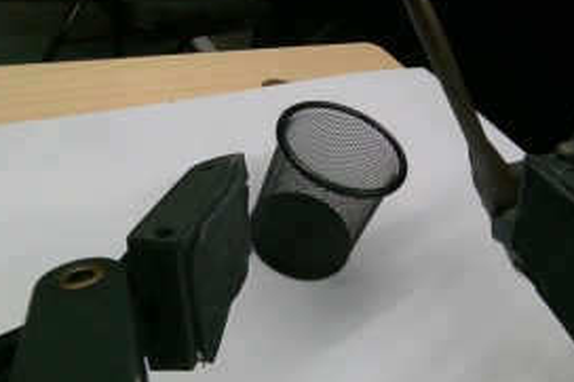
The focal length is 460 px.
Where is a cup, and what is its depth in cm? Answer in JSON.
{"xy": [302, 209], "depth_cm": 29.1}
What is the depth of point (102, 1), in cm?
93.5
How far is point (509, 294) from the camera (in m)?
0.407
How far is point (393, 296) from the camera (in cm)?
35.6
